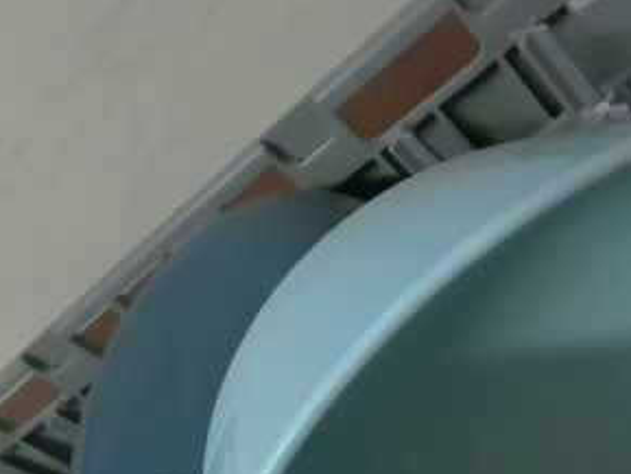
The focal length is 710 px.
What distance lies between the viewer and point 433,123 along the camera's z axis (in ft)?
1.08

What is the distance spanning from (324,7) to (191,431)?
0.30 m

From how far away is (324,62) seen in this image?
478 mm

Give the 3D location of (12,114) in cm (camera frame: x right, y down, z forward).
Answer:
(-20.4, -8.3, 45.6)

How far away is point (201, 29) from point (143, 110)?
0.222ft

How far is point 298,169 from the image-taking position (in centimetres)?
33.0

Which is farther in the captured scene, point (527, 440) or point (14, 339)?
point (14, 339)

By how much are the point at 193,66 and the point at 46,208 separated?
0.505ft

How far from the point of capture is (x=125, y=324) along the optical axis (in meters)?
0.30

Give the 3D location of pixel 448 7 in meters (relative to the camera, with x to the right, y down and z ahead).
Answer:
(0.050, -0.089, 0.297)

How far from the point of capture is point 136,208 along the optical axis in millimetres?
517

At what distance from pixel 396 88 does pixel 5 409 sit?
0.29m

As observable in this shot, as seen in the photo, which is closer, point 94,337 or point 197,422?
point 197,422

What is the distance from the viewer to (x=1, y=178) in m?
0.48

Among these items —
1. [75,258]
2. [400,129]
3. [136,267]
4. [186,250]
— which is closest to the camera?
[186,250]

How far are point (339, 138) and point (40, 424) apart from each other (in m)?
0.26

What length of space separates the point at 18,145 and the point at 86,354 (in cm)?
17.5

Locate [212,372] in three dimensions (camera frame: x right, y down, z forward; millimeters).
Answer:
(-36, 47, 244)

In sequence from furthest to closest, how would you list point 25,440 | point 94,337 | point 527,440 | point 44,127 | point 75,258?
1. point 75,258
2. point 44,127
3. point 25,440
4. point 94,337
5. point 527,440

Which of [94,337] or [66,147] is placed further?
[66,147]

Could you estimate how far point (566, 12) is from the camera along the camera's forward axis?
304mm

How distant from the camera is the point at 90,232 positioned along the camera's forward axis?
1.717 ft

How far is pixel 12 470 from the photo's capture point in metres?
0.43
